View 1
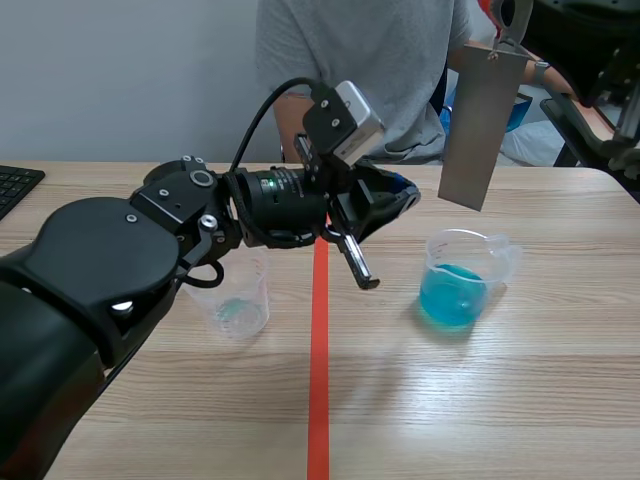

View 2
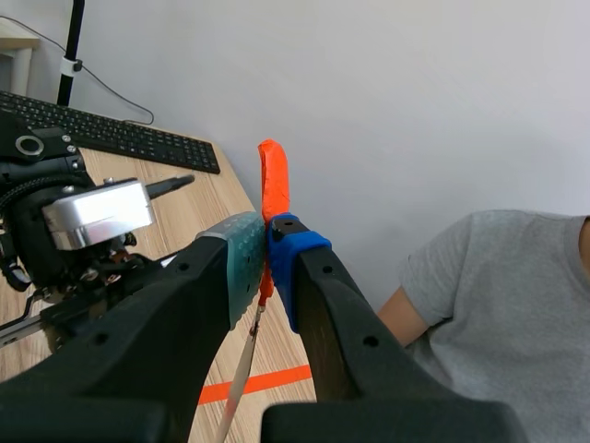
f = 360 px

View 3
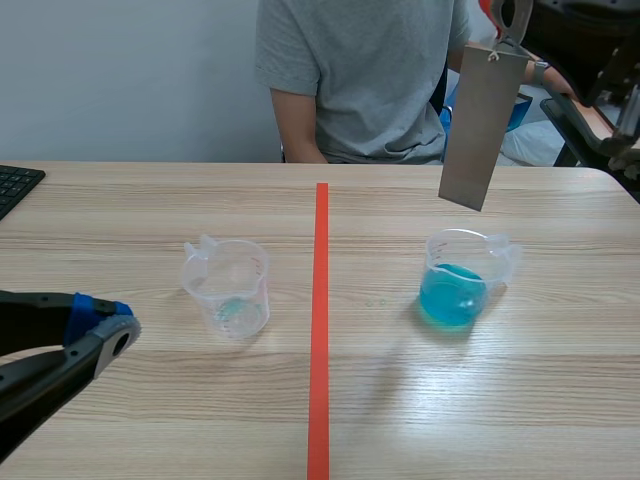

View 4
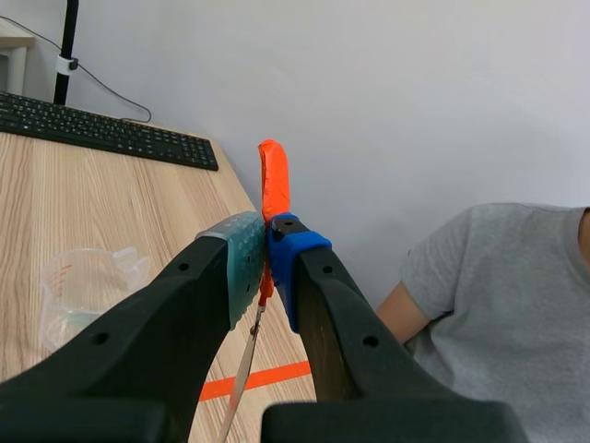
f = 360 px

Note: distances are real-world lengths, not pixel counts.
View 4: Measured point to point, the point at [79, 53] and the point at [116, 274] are 79.5 cm apart.
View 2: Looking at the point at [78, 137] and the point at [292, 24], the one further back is the point at [292, 24].
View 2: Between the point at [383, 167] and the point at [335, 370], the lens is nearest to the point at [335, 370].
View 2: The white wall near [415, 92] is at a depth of 80.9 cm.
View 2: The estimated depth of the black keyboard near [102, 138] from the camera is 70.4 cm.
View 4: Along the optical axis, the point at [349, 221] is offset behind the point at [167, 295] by 90.4 cm.
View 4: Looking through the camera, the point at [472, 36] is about 74.3 cm away.
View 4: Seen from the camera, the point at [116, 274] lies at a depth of 42.1 cm.
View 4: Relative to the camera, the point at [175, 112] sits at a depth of 94.5 cm.
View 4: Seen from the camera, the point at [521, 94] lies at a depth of 76.8 cm.
